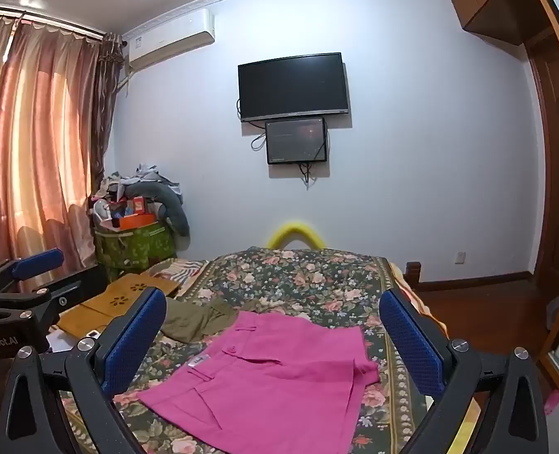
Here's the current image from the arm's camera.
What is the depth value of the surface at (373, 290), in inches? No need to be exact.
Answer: The camera is 29 in from the surface at (373, 290).
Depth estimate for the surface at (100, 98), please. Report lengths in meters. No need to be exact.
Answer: I'd estimate 1.67 m.
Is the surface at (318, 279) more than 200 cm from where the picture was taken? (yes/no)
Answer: No.
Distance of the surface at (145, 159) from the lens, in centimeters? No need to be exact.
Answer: Approximately 197 cm.
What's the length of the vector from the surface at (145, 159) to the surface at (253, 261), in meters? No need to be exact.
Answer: I get 1.59 m.
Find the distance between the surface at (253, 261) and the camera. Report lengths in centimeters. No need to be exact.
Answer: 104 cm, roughly.
